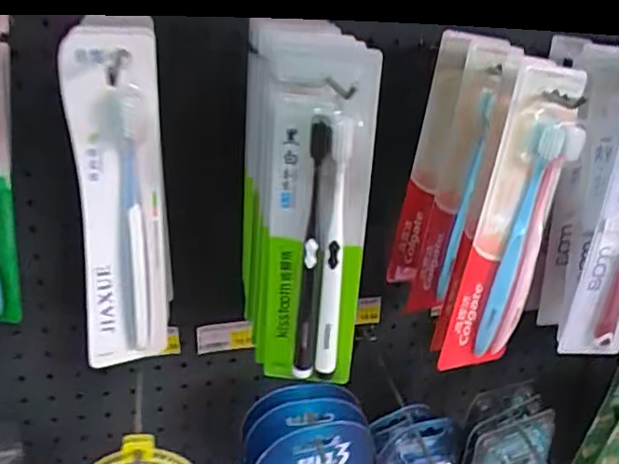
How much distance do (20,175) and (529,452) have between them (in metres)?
0.503

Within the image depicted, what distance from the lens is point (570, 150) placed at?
1.403ft

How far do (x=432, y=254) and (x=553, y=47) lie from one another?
8.39 inches

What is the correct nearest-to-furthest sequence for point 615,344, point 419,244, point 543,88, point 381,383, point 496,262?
point 543,88 < point 496,262 < point 615,344 < point 419,244 < point 381,383

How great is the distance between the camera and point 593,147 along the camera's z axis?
0.475 m

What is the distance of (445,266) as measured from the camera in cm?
53.6

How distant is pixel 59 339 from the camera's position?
0.618 metres

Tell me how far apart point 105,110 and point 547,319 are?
411mm

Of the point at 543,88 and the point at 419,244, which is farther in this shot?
the point at 419,244

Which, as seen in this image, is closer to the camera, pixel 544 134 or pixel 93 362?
pixel 544 134

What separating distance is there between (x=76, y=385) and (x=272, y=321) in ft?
0.901

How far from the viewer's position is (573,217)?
51.5cm

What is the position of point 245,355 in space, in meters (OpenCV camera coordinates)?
(-0.066, 0.129, 0.668)

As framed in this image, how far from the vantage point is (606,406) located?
587 millimetres

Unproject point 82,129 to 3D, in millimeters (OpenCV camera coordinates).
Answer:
(-146, -66, 420)

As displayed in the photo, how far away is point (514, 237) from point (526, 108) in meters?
0.091

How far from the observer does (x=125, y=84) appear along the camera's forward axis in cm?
41.2

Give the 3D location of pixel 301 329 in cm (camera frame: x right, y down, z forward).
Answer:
(-0.5, 7.0, 45.6)

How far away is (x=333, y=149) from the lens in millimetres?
387

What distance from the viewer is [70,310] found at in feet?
1.991

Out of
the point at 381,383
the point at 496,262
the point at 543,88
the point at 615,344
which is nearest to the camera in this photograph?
the point at 543,88

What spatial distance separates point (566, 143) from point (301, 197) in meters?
0.181

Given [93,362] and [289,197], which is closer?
[289,197]
